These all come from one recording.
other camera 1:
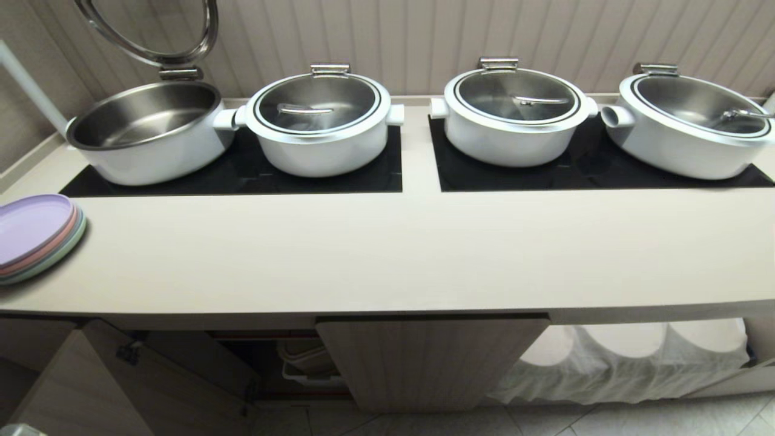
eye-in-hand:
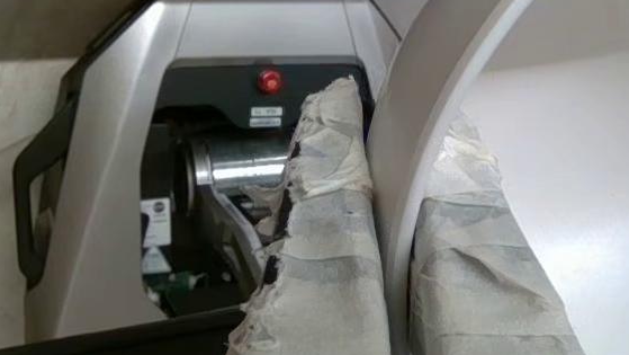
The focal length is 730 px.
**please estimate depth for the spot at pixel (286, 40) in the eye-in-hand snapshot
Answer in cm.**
90.3 cm

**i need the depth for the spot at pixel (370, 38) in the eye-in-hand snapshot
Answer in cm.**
94.4 cm

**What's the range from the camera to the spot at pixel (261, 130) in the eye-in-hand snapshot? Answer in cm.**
93.5 cm

